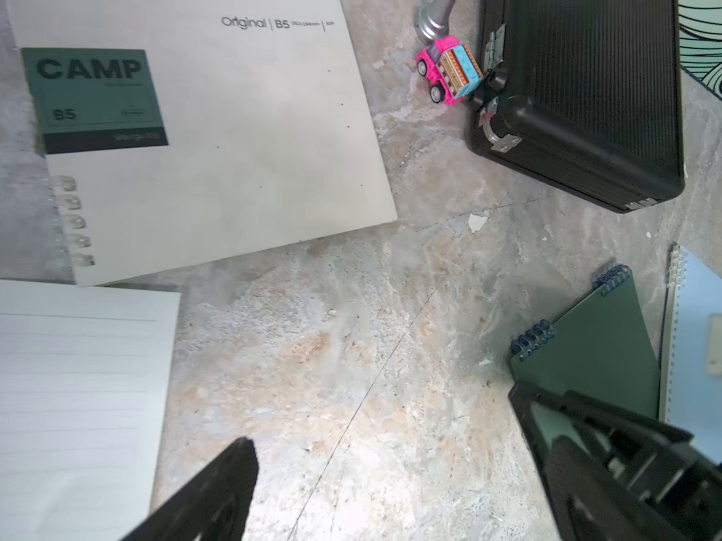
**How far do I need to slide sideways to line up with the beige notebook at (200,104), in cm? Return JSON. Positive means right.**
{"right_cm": -12.7}

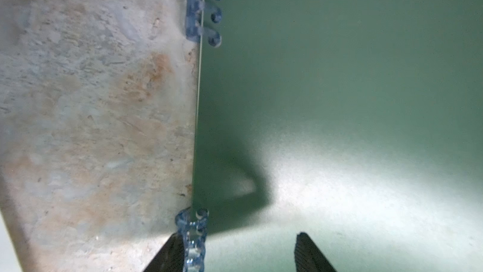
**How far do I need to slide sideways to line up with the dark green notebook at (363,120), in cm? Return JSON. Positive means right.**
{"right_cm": 6.8}

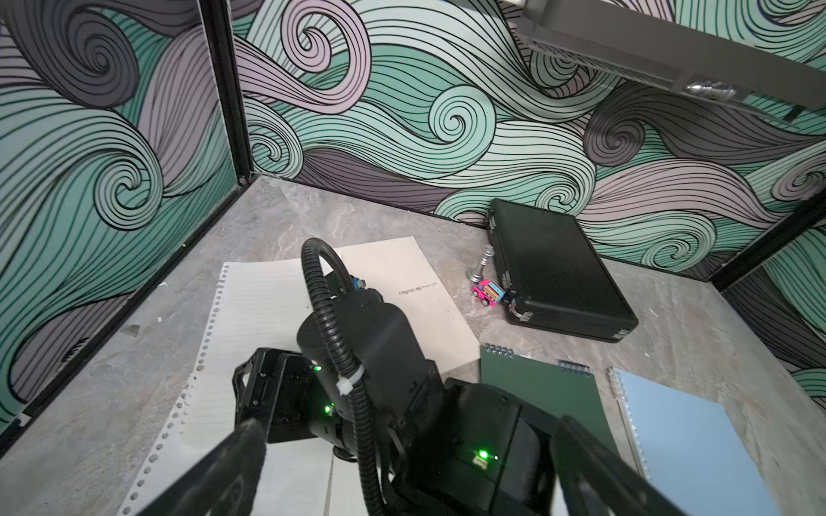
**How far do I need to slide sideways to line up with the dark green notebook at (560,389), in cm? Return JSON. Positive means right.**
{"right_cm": 22.5}

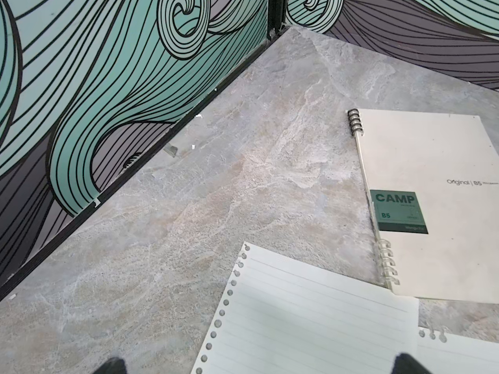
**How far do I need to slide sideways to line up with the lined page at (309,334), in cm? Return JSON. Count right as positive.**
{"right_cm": 4.6}

